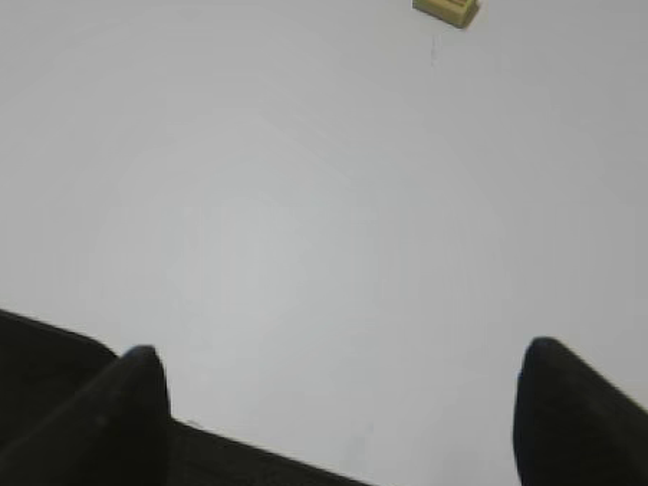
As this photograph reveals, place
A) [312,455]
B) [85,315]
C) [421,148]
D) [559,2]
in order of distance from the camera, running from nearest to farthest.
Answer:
[312,455] → [85,315] → [421,148] → [559,2]

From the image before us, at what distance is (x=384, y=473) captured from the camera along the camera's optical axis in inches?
11.74

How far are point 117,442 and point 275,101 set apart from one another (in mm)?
303

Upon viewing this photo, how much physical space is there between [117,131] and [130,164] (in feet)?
0.07

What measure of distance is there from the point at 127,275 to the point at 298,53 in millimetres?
154

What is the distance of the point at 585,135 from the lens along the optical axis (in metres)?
0.36

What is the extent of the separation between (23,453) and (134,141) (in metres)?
0.30

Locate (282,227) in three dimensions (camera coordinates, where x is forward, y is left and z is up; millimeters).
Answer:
(349, 21, 7)

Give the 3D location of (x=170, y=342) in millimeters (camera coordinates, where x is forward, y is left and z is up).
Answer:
(327, 70, -46)

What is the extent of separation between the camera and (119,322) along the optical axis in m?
0.33

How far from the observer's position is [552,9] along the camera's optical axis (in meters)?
0.40

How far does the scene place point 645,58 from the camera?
385 mm

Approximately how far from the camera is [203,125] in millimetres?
376

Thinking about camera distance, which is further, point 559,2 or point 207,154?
point 559,2

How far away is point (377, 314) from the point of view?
0.33 m

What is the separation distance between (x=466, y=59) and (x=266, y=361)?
0.654 feet

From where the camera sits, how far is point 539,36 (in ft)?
1.29

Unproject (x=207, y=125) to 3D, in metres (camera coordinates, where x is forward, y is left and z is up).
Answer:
(0.376, 0.061, 0.062)

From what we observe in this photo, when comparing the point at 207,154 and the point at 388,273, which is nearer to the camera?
the point at 388,273

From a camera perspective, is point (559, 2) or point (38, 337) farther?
point (38, 337)

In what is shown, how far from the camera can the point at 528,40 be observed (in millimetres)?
393

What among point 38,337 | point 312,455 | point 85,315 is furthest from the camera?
point 38,337

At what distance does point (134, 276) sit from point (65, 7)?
6.94 inches
